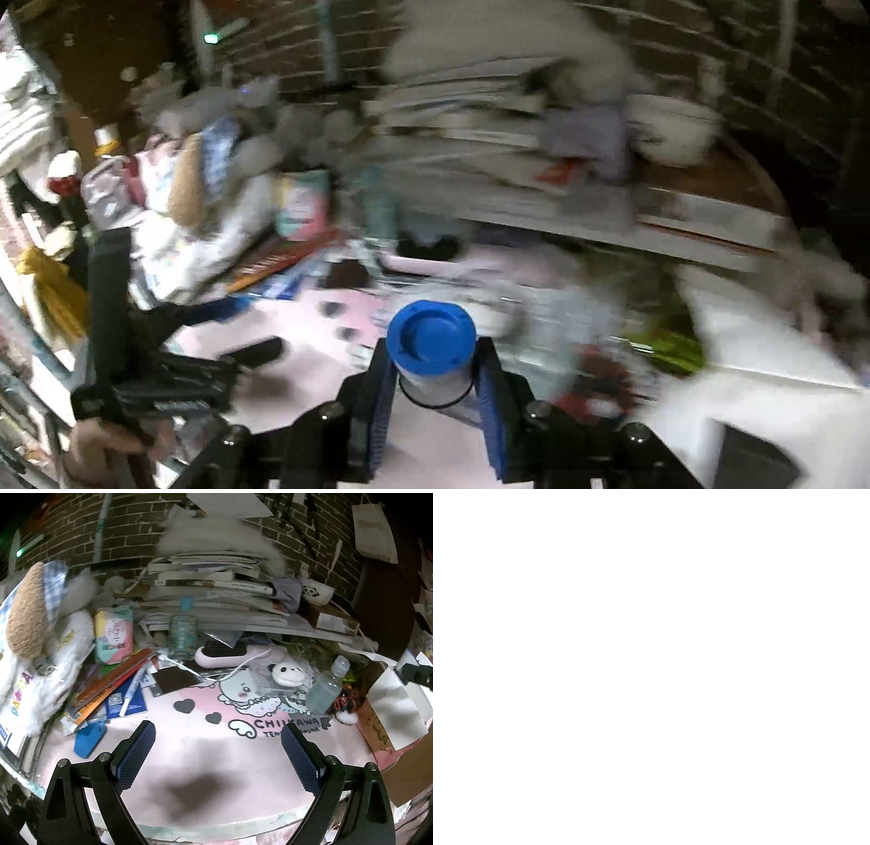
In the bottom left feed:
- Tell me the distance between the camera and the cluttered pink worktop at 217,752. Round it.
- About 18 cm
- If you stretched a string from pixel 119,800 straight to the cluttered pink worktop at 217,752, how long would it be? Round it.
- About 15 cm
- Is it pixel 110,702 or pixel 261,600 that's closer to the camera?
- Pixel 110,702
